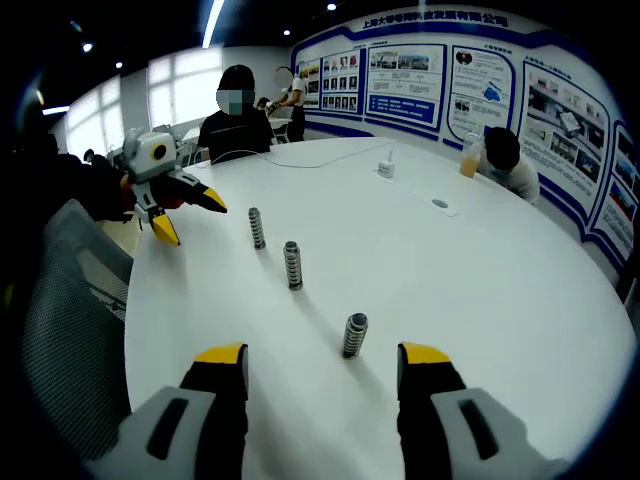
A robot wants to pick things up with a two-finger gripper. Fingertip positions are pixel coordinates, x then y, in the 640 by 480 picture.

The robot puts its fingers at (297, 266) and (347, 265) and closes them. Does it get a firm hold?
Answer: No

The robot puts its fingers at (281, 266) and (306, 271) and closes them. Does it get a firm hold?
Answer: Yes

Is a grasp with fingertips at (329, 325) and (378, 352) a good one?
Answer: Yes

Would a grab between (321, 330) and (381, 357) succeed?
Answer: Yes

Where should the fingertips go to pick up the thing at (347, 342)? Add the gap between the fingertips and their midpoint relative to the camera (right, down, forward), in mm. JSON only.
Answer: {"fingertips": [[324, 323], [383, 354]], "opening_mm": 54, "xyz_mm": [23, 72, 152]}

